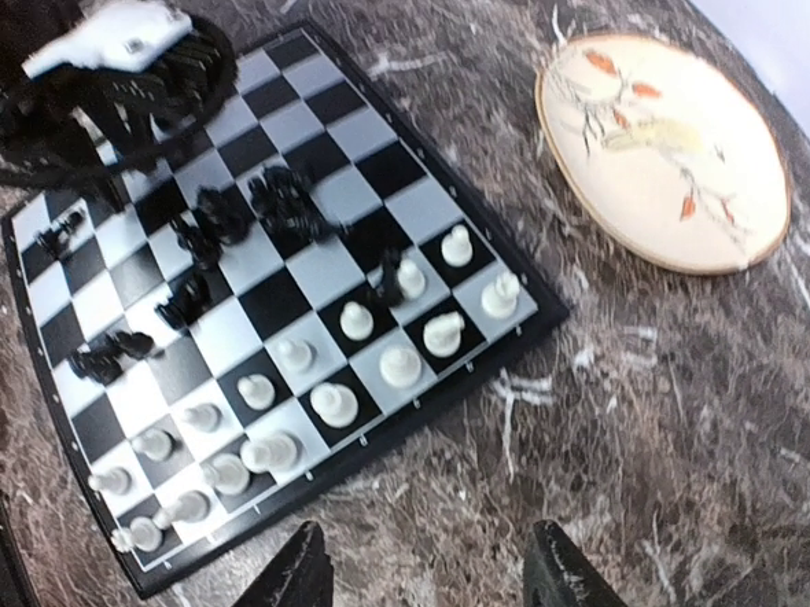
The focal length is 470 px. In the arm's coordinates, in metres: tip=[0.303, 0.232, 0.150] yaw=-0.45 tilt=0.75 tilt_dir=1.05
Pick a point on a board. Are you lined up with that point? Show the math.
Board: pixel (304, 106)
Spot straight below the gripper: (411, 491)
Error right in the image ≈ -0.070 m
Error up in the image ≈ 0.224 m
Image right, in the arm's axes = (cos(yaw), sin(yaw)) = (cos(-0.45), sin(-0.45)) = (0.900, -0.435)
Image up, in the arm's axes = (-sin(yaw), cos(yaw)) = (0.435, 0.900)
Move = error right × image right + error up × image up = -0.070 × (0.900, -0.435) + 0.224 × (0.435, 0.900) = (0.034, 0.232) m
Target = tip + move = (0.303, 0.232) + (0.034, 0.232) = (0.337, 0.464) m
Distance to move = √(0.034² + 0.232²) = 0.234 m
Lined up (within 0.02 m)? 0.234 ≥ 0.02, so no
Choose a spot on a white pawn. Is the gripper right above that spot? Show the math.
White pawn: pixel (456, 243)
Spot straight below the gripper: (411, 491)
Error right in the image ≈ 0.022 m
Error up in the image ≈ 0.125 m
Image right, in the arm's axes = (cos(yaw), sin(yaw)) = (cos(-0.45), sin(-0.45)) = (0.900, -0.435)
Image up, in the arm's axes = (-sin(yaw), cos(yaw)) = (0.435, 0.900)
Move = error right × image right + error up × image up = 0.022 × (0.900, -0.435) + 0.125 × (0.435, 0.900) = (0.074, 0.103) m
Target = tip + move = (0.303, 0.232) + (0.074, 0.103) = (0.377, 0.335) m
Distance to move = √(0.074² + 0.103²) = 0.127 m
Lined up (within 0.02 m)? 0.127 ≥ 0.02, so no
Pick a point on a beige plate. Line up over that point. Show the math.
Beige plate: pixel (663, 150)
Spot straight below the gripper: (411, 491)
Error right in the image ≈ 0.171 m
Error up in the image ≈ 0.208 m
Image right, in the arm's axes = (cos(yaw), sin(yaw)) = (cos(-0.45), sin(-0.45)) = (0.900, -0.435)
Image up, in the arm's axes = (-sin(yaw), cos(yaw)) = (0.435, 0.900)
Move = error right × image right + error up × image up = 0.171 × (0.900, -0.435) + 0.208 × (0.435, 0.900) = (0.244, 0.113) m
Target = tip + move = (0.303, 0.232) + (0.244, 0.113) = (0.547, 0.345) m
Distance to move = √(0.244² + 0.113²) = 0.269 m
Lined up before the move (within 0.02 m)? 0.269 ≥ 0.02, so no
